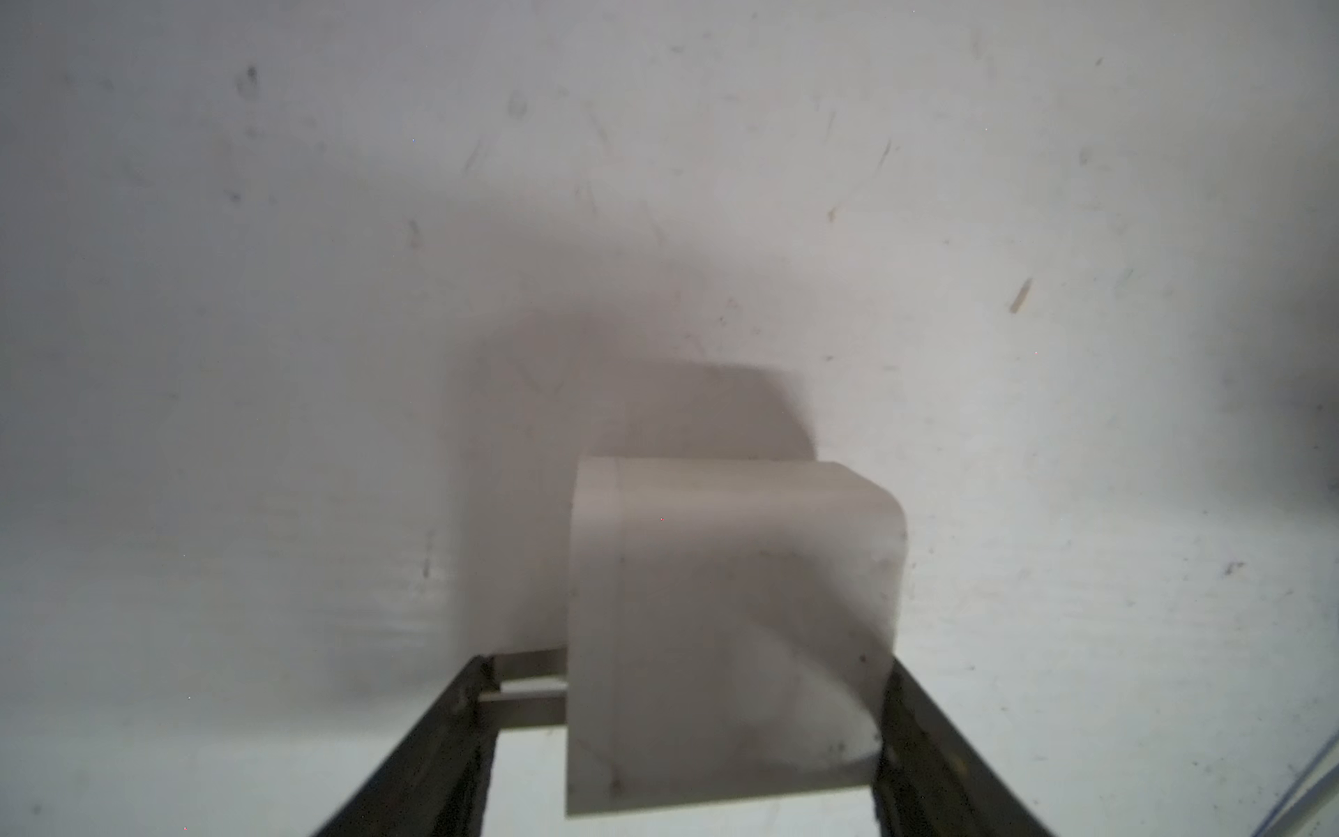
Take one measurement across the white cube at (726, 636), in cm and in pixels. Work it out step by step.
Real size ≈ 5.4 cm
Edge pixels: (568, 635), (895, 639)
Size in the image = √((895 − 568)² + (639 − 635)²) = 327 px
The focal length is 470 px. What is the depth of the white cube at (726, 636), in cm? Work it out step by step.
Distance from the camera = focal length × real size / size in the image = 470 × 5.4 / 327 = 7.8 cm
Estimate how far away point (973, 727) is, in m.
0.13
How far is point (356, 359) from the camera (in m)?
0.09
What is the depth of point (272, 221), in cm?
8.1
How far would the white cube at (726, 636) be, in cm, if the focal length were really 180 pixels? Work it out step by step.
Distance from the camera = focal length × real size / size in the image = 180 × 5.4 / 327 = 3.0 cm
